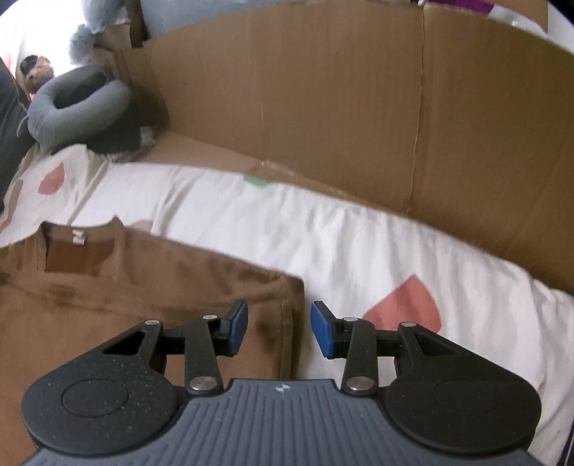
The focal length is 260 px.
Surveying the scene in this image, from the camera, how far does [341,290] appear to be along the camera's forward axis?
20.1 centimetres

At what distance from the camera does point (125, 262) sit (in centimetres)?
23.0

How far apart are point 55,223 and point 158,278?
241 millimetres

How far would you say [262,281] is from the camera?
0.203 meters

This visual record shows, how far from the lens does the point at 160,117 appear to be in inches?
19.93

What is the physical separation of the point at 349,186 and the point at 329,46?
0.156m

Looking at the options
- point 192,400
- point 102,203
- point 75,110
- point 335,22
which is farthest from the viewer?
point 75,110

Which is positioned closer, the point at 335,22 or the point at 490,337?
the point at 490,337

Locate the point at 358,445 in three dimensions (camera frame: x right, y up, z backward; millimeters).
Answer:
(14, -36, -37)

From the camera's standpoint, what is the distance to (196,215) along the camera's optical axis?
0.916ft

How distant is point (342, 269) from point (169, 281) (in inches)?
5.74

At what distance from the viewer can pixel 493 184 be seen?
16.5 cm

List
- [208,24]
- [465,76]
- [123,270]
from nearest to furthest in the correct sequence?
[465,76]
[123,270]
[208,24]

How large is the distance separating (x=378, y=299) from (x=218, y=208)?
186 millimetres

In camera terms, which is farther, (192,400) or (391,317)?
(391,317)

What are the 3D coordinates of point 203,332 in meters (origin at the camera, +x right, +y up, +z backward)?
(-0.026, -0.029, -0.081)

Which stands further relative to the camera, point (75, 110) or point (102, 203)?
point (75, 110)

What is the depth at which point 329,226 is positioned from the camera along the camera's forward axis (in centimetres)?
24.6

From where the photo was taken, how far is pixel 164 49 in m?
0.347

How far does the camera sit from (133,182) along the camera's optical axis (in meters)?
0.342

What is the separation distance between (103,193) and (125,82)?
1.079 ft

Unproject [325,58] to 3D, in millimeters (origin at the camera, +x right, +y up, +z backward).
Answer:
(41, 178, -209)
